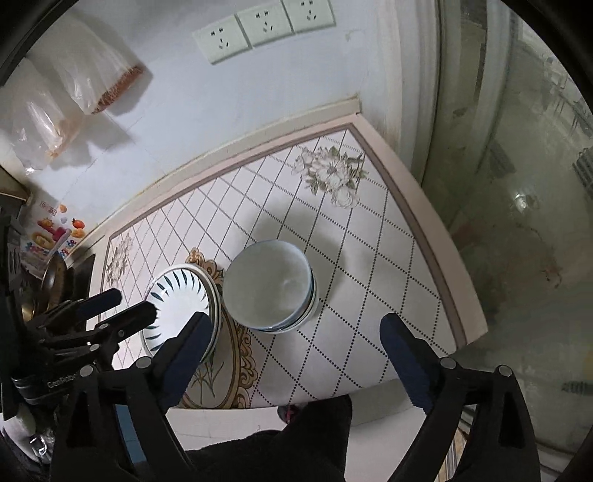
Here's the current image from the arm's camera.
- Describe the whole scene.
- A wrist or gripper camera looks down at a table with a diamond-patterned, floral cover, holding a stack of bowls and a stack of plates. Plastic bags hang on the pale wall behind it, near a row of white sockets, and there is a glass panel to the right. Dark gripper parts and a person's leg and foot show at the bottom.
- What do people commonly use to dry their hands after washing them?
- A towel
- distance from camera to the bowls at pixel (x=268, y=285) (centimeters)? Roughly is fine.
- 33cm
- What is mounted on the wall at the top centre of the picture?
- A row of white power sockets
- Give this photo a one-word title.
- Tableware
